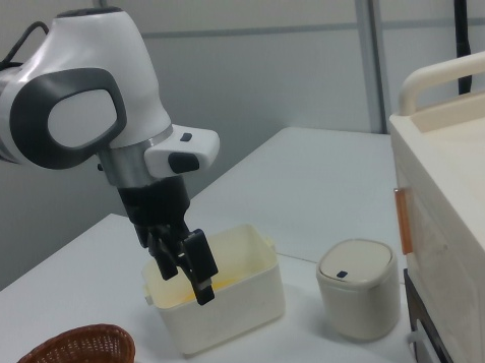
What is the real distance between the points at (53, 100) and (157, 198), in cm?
16.7
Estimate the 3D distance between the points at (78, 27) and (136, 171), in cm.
15.2
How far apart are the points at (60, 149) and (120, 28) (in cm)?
13.6
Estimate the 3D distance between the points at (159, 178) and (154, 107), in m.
0.079
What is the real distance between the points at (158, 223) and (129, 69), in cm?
17.3
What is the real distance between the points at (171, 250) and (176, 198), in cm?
6.5
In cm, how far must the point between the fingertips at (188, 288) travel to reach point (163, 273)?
4.6
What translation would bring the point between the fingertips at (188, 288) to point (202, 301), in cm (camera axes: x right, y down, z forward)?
2.3, 1.3, -4.4
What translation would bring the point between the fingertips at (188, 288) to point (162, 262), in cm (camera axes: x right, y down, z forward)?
-3.7, -3.2, 1.6
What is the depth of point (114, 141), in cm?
64.1
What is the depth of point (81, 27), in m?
0.585
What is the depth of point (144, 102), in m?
0.637
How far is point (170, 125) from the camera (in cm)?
67.7
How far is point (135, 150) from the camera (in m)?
0.648
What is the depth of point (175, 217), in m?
0.704
